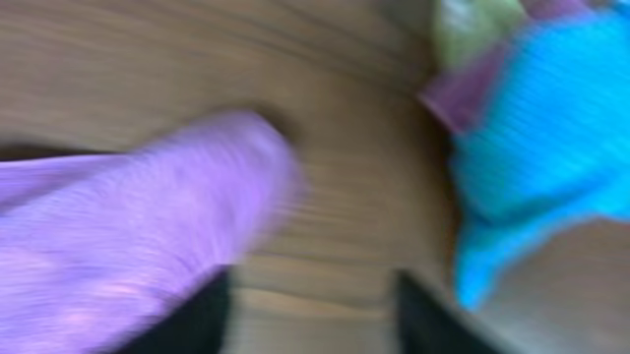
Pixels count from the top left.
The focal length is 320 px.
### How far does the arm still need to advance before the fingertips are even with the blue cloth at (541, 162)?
4.9 in.

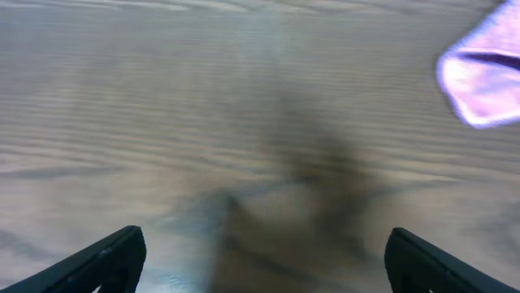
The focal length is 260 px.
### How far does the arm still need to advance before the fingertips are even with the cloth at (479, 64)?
6.7 in.

